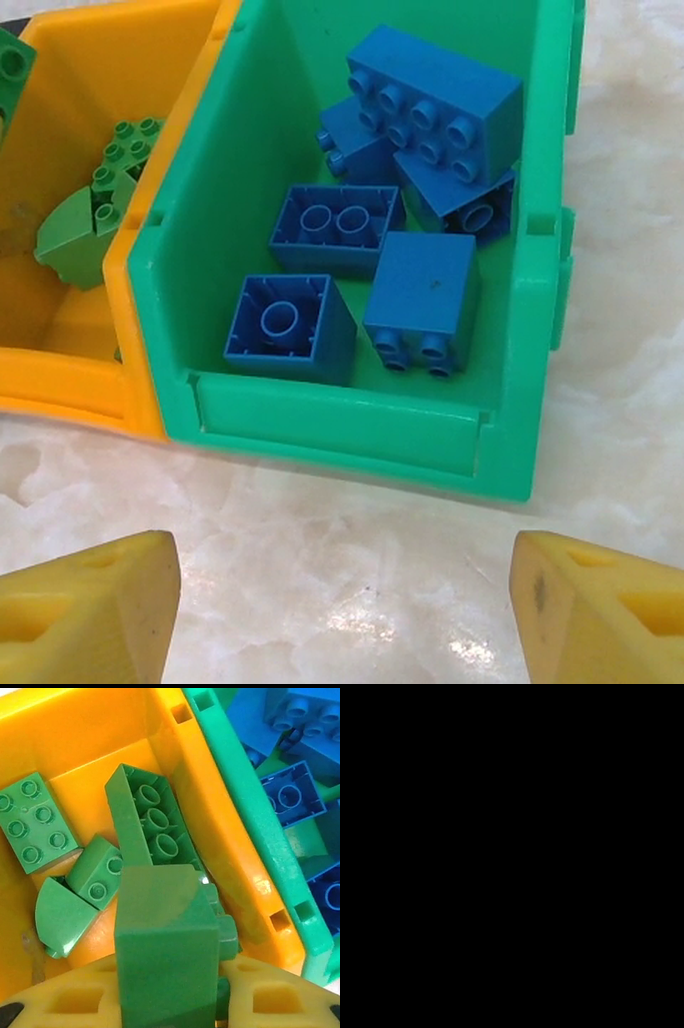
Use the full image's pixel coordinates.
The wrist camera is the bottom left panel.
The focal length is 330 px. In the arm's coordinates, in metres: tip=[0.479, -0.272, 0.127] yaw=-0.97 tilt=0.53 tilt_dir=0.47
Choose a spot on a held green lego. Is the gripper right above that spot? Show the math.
Held green lego: at (166, 951)
Where the gripper would land: (175, 969)
Gap right in the picture ≈ -0.005 m
Gap up in the picture ≈ 0.013 m
Picture right, in the arm's axes = (cos(yaw), sin(yaw)) = (cos(-0.97), sin(-0.97)) = (0.565, -0.825)
Picture up, in the arm's axes = (-sin(yaw), cos(yaw)) = (0.825, 0.565)
Move = gap right × picture right + gap up × picture up = -0.005 × (0.565, -0.825) + 0.013 × (0.825, 0.565) = (0.008, 0.011) m
Goal = tip + move = (0.479, -0.272) + (0.008, 0.011) = (0.487, -0.261) m
Distance to move = √(0.008² + 0.011²) = 0.014 m
Lined up (within 0.02 m)? 0.014 < 0.02, so yes
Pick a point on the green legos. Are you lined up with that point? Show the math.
Green legos: at (29, 822)
Where the gripper would land: (175, 969)
Gap right in the picture ≈ -0.072 m
Gap up in the picture ≈ 0.054 m
Picture right, in the arm's axes = (cos(yaw), sin(yaw)) = (cos(-0.97), sin(-0.97)) = (0.565, -0.825)
Picture up, in the arm's axes = (-sin(yaw), cos(yaw)) = (0.825, 0.565)
Move = gap right × picture right + gap up × picture up = -0.072 × (0.565, -0.825) + 0.054 × (0.825, 0.565) = (0.004, 0.090) m
Goal = tip + move = (0.479, -0.272) + (0.004, 0.090) = (0.483, -0.182) m
Distance to move = √(0.004² + 0.090²) = 0.090 m
Lined up (within 0.02 m)? 0.090 ≥ 0.02, so no
